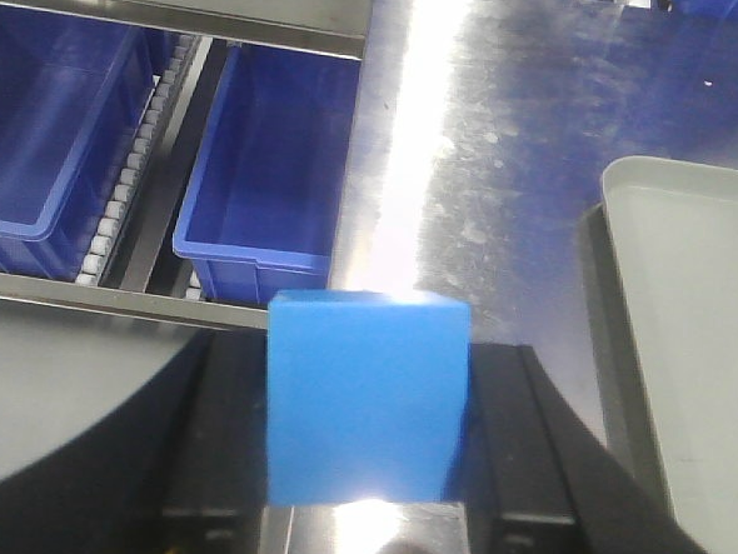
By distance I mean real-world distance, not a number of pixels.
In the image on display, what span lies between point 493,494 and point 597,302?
264 mm

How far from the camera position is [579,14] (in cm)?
50.9

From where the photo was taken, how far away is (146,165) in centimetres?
118.2

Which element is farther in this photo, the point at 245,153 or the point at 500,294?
the point at 245,153

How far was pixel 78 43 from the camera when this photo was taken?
1.220 meters

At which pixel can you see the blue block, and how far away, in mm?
(369, 397), 101 mm

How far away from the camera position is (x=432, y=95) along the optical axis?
16.48 inches

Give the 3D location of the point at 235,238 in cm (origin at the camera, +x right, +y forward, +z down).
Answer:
(-22.2, 102.2, -6.5)

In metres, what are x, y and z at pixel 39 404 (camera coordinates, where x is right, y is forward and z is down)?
(-0.575, 1.077, 0.223)

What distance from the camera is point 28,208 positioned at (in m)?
1.041

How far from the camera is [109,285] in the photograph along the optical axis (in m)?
1.027

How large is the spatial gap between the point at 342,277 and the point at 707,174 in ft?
0.746

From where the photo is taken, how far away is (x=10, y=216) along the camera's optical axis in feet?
3.362

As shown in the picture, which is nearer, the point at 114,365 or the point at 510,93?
the point at 510,93

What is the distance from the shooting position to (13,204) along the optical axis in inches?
40.94

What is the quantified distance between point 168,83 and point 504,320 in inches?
46.81

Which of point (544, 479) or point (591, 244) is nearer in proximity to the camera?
point (544, 479)

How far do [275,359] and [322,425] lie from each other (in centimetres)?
1.4
